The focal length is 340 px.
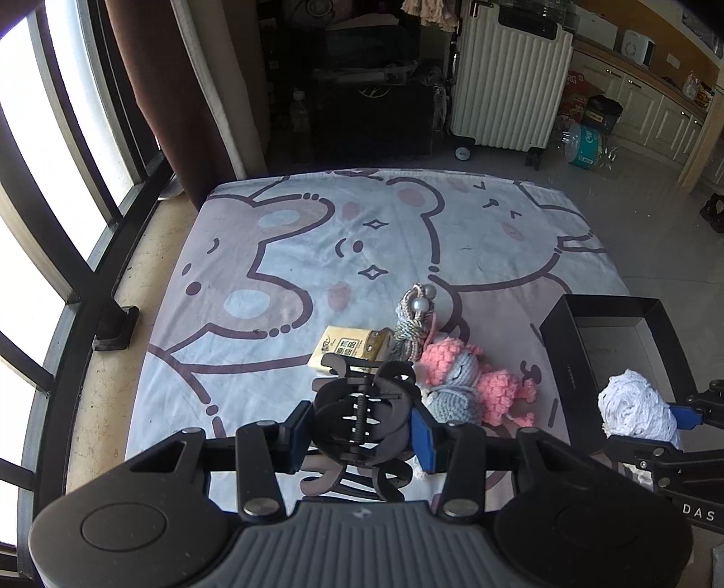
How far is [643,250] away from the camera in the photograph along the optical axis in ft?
2.48

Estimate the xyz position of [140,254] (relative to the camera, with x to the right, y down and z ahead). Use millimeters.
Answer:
(-440, -151, 556)

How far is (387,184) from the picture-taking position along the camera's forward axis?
53.9 cm

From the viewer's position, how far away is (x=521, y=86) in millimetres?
710

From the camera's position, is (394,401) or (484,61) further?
(484,61)

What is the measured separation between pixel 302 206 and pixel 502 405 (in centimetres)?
41.8

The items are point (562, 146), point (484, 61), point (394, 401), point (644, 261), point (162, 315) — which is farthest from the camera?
point (562, 146)

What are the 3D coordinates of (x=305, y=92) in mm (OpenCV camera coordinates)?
(-149, -634, 728)

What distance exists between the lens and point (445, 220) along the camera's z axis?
0.50 m

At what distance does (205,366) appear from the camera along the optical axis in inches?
14.35

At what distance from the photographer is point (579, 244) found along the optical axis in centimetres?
47.9

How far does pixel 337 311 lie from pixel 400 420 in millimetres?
273

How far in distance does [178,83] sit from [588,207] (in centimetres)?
111.1

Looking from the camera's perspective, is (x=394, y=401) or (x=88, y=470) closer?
(x=394, y=401)

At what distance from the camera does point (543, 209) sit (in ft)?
1.74

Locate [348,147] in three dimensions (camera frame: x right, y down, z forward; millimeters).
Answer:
(-34, -502, 829)

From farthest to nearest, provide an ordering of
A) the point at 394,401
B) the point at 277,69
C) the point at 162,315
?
the point at 277,69, the point at 162,315, the point at 394,401

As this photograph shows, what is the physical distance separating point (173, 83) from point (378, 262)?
1.349ft

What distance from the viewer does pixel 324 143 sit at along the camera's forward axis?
2.677 ft

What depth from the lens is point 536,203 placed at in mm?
537

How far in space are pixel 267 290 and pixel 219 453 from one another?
0.35 m

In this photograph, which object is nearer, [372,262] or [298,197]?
[372,262]

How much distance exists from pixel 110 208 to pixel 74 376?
281 millimetres
